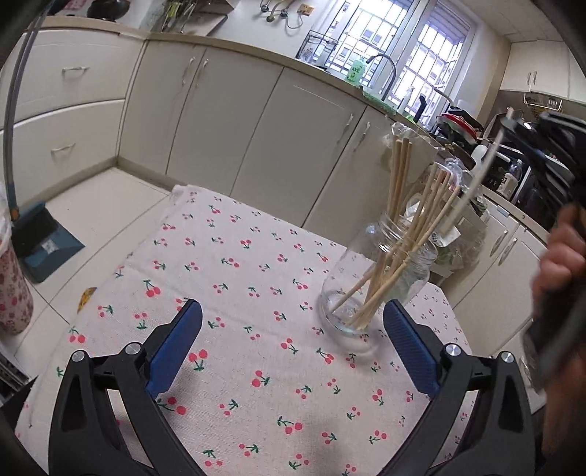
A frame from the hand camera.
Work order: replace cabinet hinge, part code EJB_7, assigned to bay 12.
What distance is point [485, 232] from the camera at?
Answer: The camera is 74.7 cm from point [485, 232].
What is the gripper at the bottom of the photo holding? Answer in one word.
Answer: Nothing
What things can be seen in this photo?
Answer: There is a table with a patterned cloth, a glass jar with sticks, cabinets, a counter, windows, a green bottle, a hand and a black gripper.
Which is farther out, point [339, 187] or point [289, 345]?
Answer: Point [339, 187] sits farther back.
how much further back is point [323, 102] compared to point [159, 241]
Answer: Point [323, 102] is farther by 58.3 cm.
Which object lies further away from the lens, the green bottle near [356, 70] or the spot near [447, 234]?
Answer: The green bottle, by depth.
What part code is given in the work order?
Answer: EJB_7
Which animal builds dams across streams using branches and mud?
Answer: Beavers build dams across streams using branches and mud.
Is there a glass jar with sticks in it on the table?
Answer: Yes, a clear glass jar with thin sticks in it is on the table.
